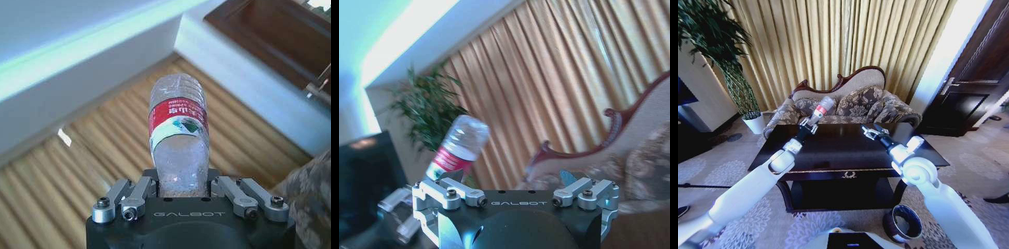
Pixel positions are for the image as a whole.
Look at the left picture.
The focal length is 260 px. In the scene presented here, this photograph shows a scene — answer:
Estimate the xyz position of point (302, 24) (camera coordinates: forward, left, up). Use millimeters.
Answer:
(1710, -928, 677)

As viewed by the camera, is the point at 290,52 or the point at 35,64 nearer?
the point at 35,64

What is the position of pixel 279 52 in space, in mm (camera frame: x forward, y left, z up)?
(1684, -755, 475)

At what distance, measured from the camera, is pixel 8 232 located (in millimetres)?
1564

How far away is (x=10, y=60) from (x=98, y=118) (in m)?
0.894

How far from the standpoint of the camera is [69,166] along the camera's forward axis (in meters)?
1.862

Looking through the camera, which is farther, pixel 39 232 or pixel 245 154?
pixel 245 154

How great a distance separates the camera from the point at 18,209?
1.658 metres

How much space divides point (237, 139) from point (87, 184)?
121.3cm

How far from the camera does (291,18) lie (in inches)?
68.28

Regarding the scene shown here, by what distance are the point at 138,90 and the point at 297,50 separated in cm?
127.5

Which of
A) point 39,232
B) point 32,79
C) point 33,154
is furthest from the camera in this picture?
point 33,154

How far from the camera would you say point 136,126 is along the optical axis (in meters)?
2.115

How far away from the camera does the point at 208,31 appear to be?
188.4cm

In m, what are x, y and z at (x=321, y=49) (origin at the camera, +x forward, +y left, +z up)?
(1.654, -1.016, 0.486)

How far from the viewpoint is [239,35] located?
68.35 inches

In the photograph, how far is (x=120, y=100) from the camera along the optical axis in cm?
219.0

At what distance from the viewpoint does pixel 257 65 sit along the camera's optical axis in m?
1.822

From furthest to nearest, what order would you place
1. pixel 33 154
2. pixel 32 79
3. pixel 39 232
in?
pixel 33 154 > pixel 39 232 > pixel 32 79

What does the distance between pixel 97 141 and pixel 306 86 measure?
1497 mm

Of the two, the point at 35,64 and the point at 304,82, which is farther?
the point at 304,82

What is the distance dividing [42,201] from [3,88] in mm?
827

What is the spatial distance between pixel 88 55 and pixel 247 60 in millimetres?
1100
